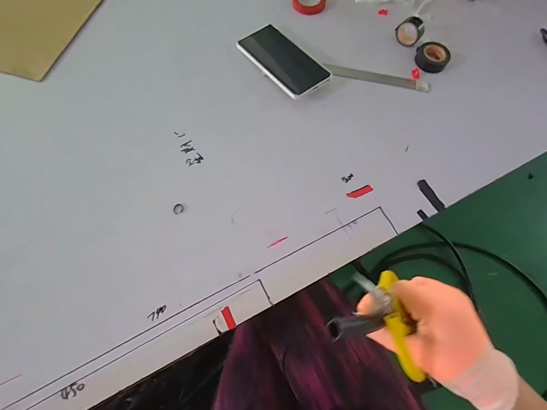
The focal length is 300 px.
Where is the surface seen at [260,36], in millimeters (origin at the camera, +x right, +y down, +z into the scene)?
(-23, -289, 507)

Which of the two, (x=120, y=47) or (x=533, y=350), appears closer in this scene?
(x=120, y=47)

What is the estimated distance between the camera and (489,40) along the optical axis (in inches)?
24.34

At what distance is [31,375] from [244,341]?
1.579ft

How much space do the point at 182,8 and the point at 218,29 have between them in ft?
0.305

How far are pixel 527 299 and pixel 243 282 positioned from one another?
44.01 inches

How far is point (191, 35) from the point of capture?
20.81 inches

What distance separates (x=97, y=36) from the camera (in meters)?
0.526

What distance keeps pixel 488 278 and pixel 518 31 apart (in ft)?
2.648

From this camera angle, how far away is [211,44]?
0.516m

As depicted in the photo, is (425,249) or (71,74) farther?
(425,249)

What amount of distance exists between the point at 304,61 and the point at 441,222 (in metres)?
1.252

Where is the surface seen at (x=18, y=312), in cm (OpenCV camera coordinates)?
(-54.0, 22.7, 62.8)

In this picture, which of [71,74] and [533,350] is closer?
[71,74]

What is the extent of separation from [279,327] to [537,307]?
1058mm

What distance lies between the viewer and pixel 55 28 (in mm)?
620

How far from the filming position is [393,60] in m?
0.503

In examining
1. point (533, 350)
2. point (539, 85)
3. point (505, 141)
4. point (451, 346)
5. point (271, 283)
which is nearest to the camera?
point (451, 346)

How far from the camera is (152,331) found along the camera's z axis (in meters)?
0.336

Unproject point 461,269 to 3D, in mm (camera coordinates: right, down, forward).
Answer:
(681, 236, 1073)

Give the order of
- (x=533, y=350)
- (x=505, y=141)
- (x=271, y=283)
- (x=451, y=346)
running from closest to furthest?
(x=451, y=346) → (x=271, y=283) → (x=505, y=141) → (x=533, y=350)

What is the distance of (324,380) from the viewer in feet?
1.297

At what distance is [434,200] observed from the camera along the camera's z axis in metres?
0.411
